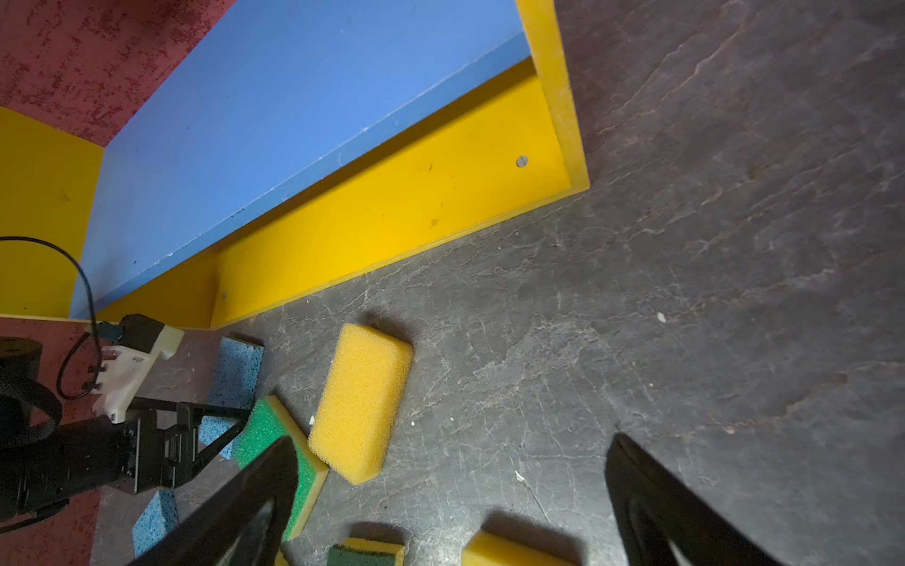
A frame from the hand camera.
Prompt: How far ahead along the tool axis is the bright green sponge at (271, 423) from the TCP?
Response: 16.7cm ahead.

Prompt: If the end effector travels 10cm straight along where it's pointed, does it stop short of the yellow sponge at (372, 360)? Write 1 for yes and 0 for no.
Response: 1

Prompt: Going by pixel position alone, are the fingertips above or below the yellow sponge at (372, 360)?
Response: The fingertips appear below the yellow sponge at (372, 360) in the shot.

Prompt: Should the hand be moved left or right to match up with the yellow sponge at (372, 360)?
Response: Easy: left.

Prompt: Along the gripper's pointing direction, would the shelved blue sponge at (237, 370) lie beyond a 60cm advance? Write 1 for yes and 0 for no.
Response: 0

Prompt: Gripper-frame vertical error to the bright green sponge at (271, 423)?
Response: It's 18.5cm down.

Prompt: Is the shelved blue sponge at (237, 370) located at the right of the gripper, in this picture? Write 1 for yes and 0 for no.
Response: 0

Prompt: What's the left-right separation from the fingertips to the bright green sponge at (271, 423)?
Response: 18.3cm to the left.

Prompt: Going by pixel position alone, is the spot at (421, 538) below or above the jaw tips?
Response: The spot at (421, 538) appears below the jaw tips in the picture.

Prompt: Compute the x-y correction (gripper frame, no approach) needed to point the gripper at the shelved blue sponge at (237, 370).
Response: Shift 26.5cm to the left and 18.7cm down.

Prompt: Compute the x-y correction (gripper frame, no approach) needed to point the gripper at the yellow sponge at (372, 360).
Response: Move 6.6cm to the left and 9.5cm down.

